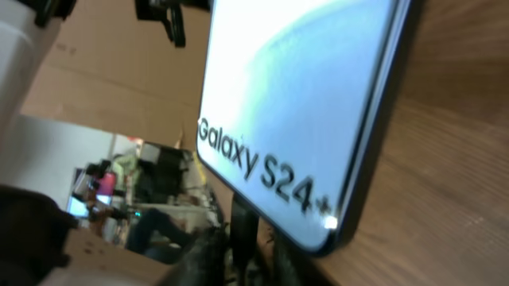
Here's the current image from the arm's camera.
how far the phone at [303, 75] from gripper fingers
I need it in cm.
Estimated at 6.2 centimetres.

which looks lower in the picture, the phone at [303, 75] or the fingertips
In the picture, the fingertips appear lower than the phone at [303, 75].

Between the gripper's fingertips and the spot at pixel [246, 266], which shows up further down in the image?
In the image, the spot at pixel [246, 266] appears further down.

